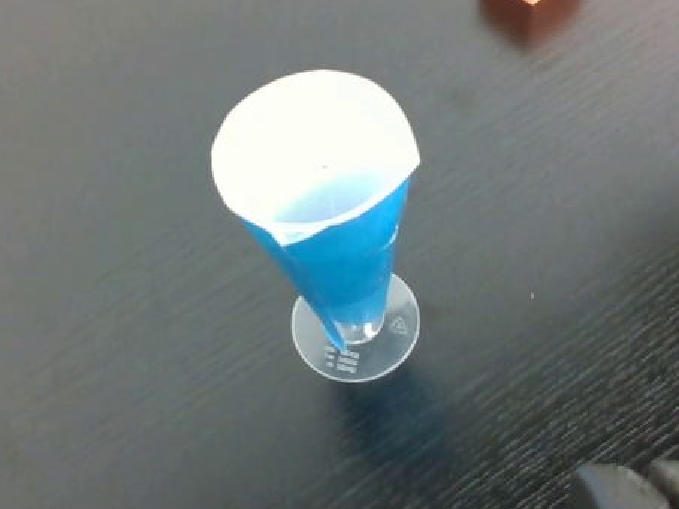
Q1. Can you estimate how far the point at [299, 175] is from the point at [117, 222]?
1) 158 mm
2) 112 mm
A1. 1

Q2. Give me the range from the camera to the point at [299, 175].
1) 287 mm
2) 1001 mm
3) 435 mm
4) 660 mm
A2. 1

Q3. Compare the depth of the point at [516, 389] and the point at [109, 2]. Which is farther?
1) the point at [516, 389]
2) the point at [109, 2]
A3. 2

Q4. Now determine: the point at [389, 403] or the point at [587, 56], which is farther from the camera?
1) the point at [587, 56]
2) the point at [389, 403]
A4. 1

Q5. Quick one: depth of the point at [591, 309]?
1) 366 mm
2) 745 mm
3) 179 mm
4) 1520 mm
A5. 1

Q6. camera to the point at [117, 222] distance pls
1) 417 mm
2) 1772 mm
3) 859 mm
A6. 1

